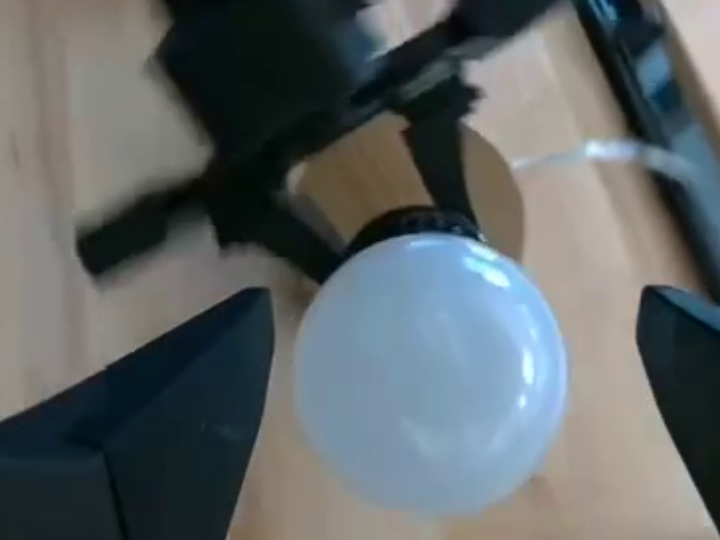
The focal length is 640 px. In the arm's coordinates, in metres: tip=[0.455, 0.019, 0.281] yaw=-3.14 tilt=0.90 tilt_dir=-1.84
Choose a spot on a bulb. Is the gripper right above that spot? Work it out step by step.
Bulb: pixel (430, 347)
Spot straight below the gripper: (394, 364)
Offset right in the image ≈ 0.008 m
Offset up in the image ≈ 0.004 m
Image right, in the arm's axes = (cos(yaw), sin(yaw)) = (cos(-3.14), sin(-3.14)) = (-1.000, -0.002)
Image up, in the arm's axes = (-sin(yaw), cos(yaw)) = (0.002, -1.000)
Move = offset right × image right + offset up × image up = 0.008 × (-1.000, -0.002) + 0.004 × (0.002, -1.000) = (-0.008, -0.004) m
Target = tip + move = (0.455, 0.019) + (-0.008, -0.004) = (0.447, 0.015) m
Distance to move = √((-0.008)² + (-0.004)²) = 0.009 m
Lined up (within 0.02 m)? 0.009 < 0.02, so yes
